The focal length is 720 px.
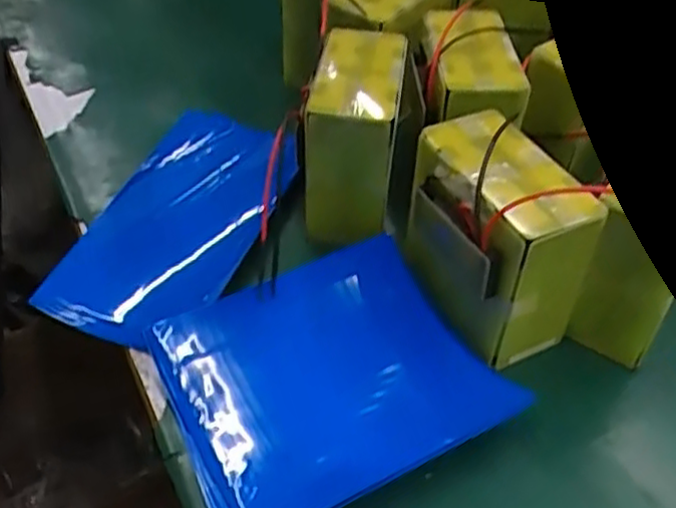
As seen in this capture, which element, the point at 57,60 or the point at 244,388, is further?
the point at 57,60

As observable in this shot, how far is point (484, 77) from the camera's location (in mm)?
623

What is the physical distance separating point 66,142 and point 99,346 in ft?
1.26

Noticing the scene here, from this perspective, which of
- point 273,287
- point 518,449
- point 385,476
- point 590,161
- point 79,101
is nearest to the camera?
point 385,476

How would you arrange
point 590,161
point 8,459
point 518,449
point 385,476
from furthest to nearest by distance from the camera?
1. point 8,459
2. point 590,161
3. point 518,449
4. point 385,476

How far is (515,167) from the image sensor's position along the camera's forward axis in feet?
1.78

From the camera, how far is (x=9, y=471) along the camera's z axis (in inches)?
44.31

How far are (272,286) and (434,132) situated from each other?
176 millimetres

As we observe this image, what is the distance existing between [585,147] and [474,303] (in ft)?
0.73

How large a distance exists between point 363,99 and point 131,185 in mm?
242

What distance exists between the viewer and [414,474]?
50.2 centimetres

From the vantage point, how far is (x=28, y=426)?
43.19 inches

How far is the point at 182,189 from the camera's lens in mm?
692

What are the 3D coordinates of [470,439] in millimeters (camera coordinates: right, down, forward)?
(93, 129, 498)

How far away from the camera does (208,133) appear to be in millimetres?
722

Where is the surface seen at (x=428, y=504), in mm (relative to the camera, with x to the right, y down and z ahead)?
(62, 171, 489)

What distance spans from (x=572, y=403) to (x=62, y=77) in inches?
28.10

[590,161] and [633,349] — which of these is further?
[590,161]

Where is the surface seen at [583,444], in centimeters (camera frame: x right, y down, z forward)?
(17.8, 13.8, 52.0)

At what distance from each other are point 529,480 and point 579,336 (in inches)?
5.44

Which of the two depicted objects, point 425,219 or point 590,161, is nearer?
point 425,219

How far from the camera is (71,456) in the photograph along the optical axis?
116.7 centimetres

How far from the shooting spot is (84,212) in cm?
70.3
